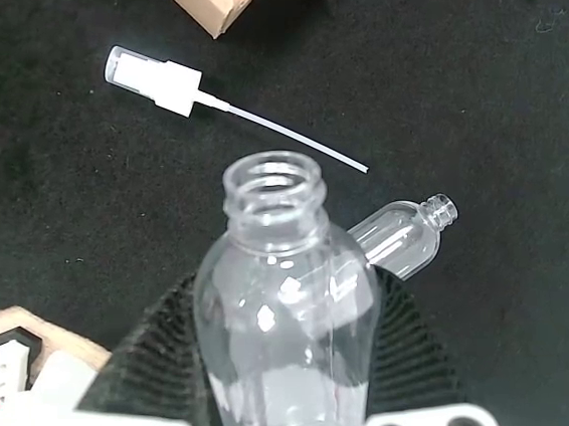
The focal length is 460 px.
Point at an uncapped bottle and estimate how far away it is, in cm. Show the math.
Position in the image: (401, 236)
Edges: (391, 203), (430, 261)
Apparent size = sqrt((430 - 391)**2 + (261 - 203)**2) = 70 px
Physical size ~ 4.2 cm
Distance from the camera = focal length * physical size / apparent size = 460 * 4.2 / 70 = 27.6 cm
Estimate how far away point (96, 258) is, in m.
0.24
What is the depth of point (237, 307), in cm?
10.5
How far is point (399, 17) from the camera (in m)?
0.26
